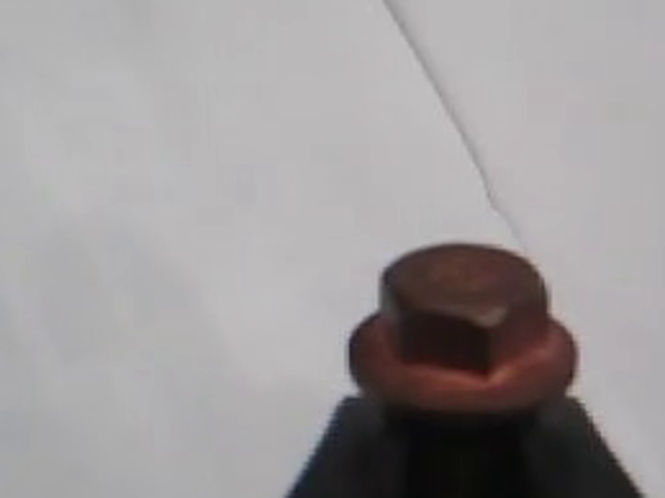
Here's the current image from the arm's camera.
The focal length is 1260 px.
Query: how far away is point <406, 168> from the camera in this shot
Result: That's 0.73 metres.
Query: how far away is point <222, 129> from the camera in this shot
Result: That's 0.61 metres.
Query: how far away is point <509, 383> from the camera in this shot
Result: That's 0.10 metres.
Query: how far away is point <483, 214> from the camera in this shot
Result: That's 0.78 metres.
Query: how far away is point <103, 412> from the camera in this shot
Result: That's 0.47 metres.
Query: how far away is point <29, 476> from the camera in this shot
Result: That's 0.44 metres.
